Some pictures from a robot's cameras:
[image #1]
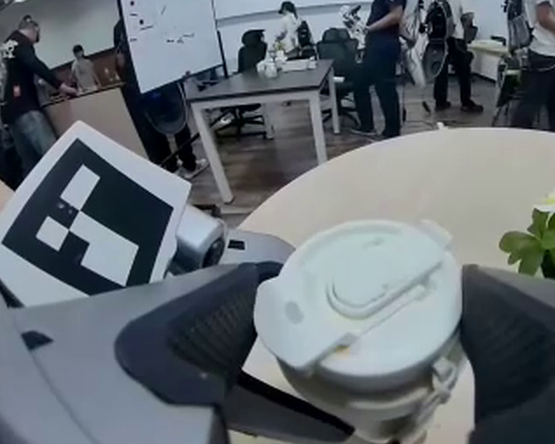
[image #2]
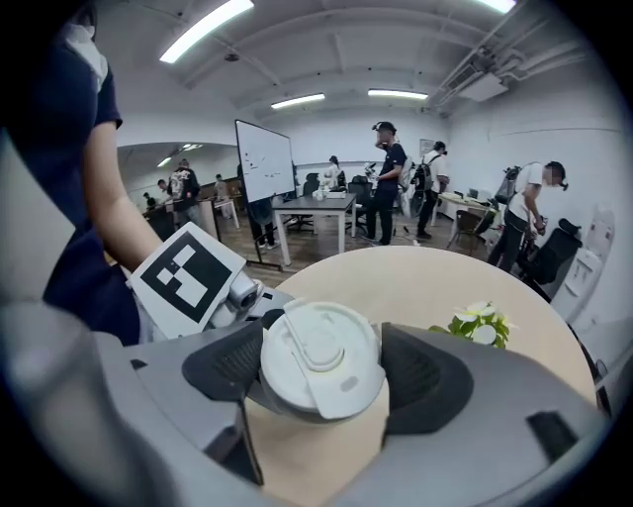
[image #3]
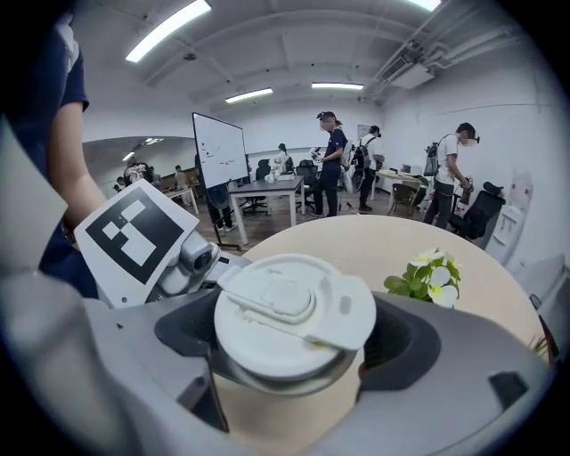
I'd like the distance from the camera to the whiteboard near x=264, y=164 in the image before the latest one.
1.56 meters
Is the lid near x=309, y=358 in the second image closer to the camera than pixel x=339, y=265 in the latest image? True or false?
true
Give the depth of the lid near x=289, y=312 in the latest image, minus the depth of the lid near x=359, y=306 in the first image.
-0.03 meters
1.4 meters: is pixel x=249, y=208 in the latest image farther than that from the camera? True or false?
true
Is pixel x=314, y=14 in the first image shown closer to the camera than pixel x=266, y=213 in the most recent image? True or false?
false
